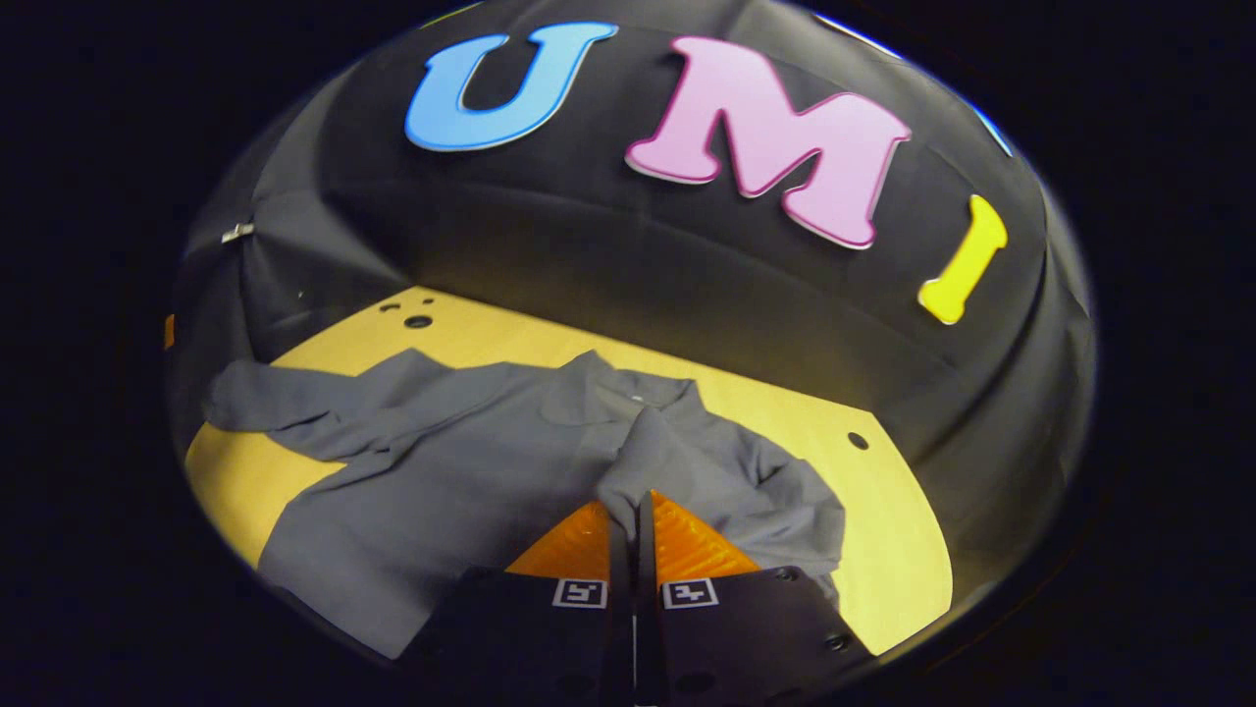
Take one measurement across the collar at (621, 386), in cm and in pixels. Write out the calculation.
Real span ≈ 21.3 cm
Edges: (547, 388), (696, 385)
Span in pixels = sqrt((696 - 547)^2 + (388 - 385)^2) = 149 px
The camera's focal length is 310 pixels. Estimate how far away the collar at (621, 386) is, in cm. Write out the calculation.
Depth = focal length * real span / span in pixels = 310 * 21.3 / 149 = 44.3 cm
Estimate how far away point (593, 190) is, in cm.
35.7
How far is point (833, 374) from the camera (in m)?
0.53
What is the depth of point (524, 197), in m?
0.37
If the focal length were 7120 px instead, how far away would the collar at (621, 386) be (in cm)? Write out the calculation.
Depth = focal length * real span / span in pixels = 7120 * 21.3 / 149 = 1017.8 cm
